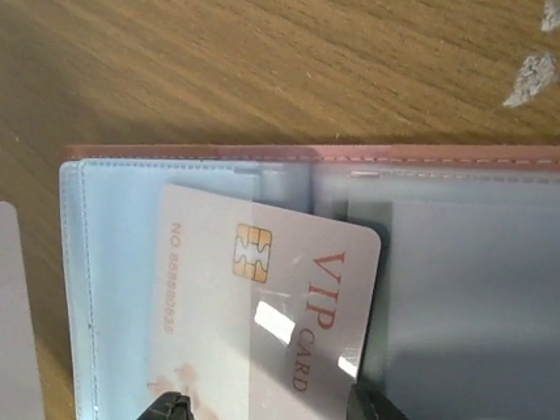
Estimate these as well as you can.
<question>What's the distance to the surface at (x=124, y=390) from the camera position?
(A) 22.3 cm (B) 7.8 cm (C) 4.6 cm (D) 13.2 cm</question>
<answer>(D)</answer>
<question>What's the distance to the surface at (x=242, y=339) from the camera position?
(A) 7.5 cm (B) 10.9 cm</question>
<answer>(B)</answer>
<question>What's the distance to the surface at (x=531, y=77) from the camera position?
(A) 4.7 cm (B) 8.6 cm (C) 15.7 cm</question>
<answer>(B)</answer>
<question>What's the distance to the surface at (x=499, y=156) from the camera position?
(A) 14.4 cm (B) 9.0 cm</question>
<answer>(B)</answer>
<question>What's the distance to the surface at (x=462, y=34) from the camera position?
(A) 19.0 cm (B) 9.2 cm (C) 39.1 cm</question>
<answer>(B)</answer>
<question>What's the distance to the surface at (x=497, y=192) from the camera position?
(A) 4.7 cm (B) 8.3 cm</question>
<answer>(B)</answer>
